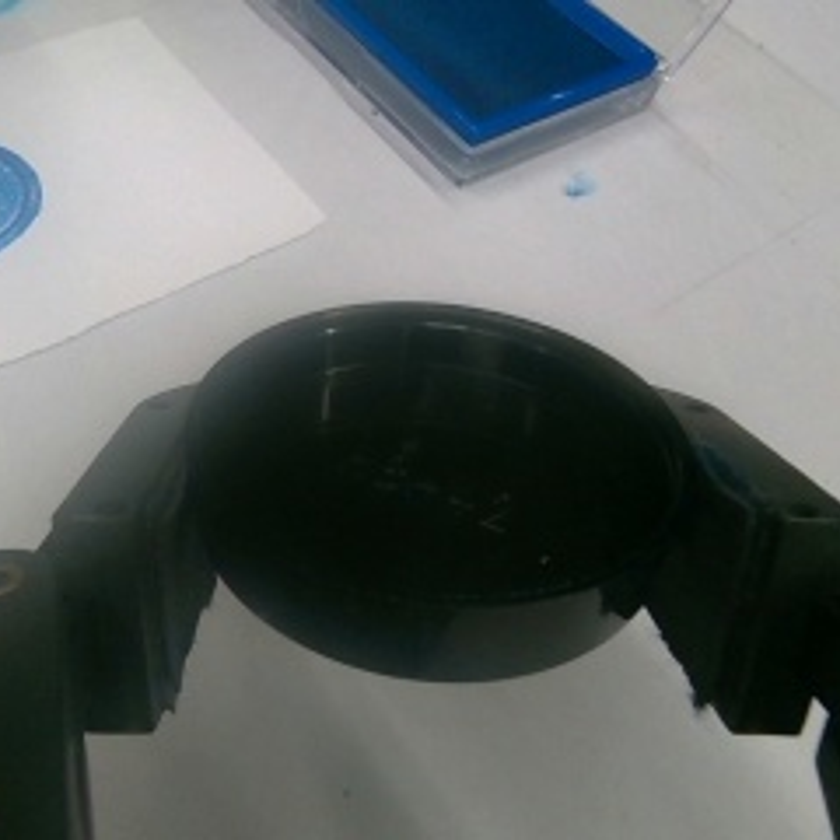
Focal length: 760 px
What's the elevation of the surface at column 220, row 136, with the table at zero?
~0.000 meters
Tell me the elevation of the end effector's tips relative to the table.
~0.051 meters
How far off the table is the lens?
~0.147 meters
